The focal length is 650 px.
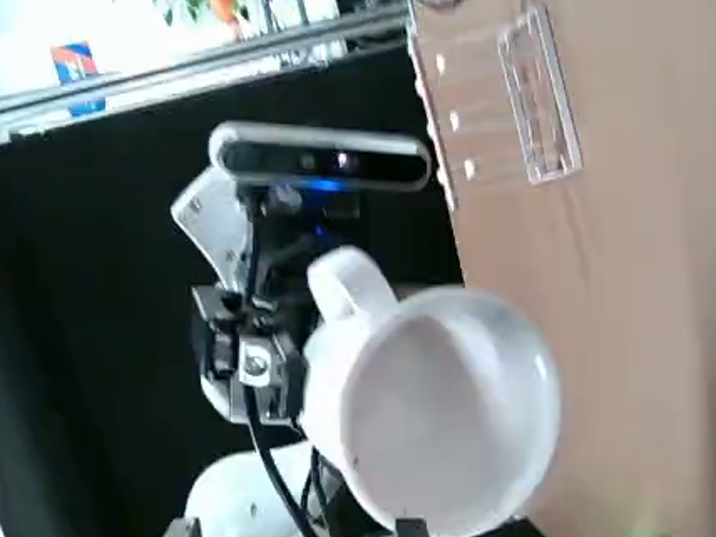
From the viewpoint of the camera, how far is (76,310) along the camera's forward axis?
1356 mm

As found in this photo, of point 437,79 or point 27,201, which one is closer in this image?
point 437,79

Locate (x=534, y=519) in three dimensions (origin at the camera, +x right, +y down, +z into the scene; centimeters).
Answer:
(40.1, 57.0, 144.2)

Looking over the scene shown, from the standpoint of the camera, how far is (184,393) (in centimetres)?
141.9

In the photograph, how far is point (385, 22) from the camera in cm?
138.0

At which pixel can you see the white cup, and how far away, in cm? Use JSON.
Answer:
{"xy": [442, 415], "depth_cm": 34.3}

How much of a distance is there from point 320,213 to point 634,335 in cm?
71.3

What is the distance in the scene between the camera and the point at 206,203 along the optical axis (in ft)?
1.151

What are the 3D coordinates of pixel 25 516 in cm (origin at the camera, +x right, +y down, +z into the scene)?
(-72.4, 53.9, 134.4)

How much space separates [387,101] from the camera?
4.974 feet

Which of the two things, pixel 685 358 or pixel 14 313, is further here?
pixel 14 313

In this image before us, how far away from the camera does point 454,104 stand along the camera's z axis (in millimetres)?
1061

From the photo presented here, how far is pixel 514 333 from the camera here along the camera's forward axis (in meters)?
0.332

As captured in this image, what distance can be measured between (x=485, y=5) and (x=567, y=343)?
22.17 inches

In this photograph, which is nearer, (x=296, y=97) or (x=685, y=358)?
(x=685, y=358)

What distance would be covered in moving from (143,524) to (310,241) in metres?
1.335

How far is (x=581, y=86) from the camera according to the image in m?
0.875

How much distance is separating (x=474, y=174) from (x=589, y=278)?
259 mm
